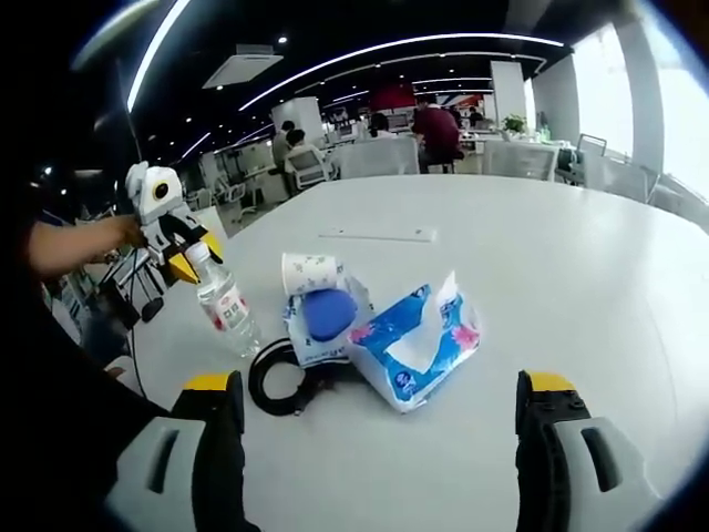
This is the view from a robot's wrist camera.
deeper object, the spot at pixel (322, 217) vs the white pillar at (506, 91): white pillar at (506, 91)
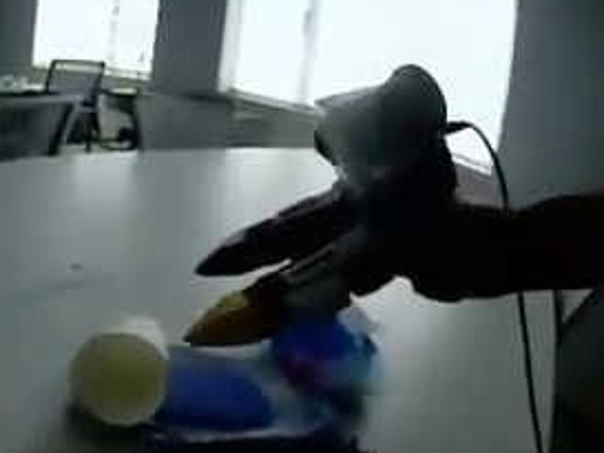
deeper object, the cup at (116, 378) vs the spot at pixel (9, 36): spot at pixel (9, 36)
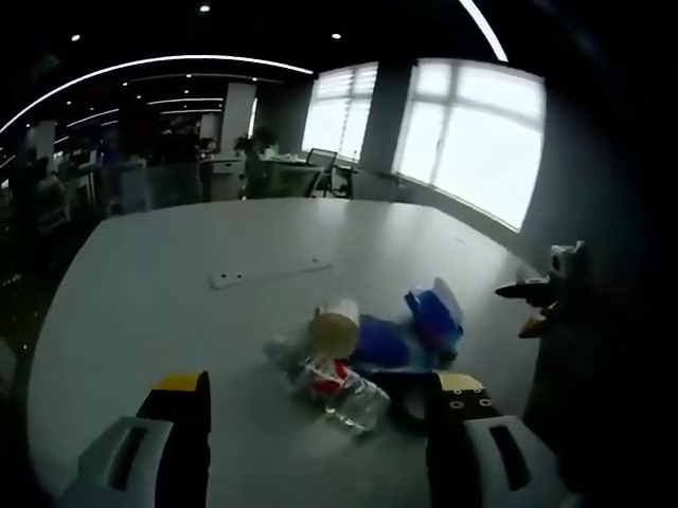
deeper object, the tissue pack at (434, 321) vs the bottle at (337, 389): tissue pack
